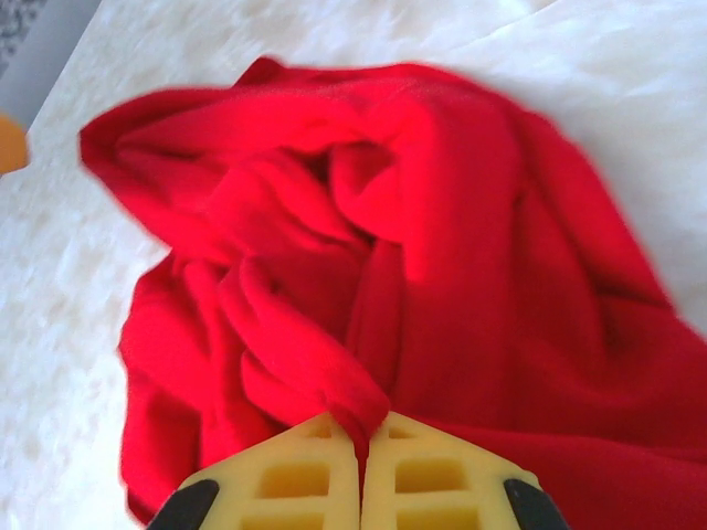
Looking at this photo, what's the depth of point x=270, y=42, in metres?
0.35 m
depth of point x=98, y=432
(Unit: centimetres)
28 cm
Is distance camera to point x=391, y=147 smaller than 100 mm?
no
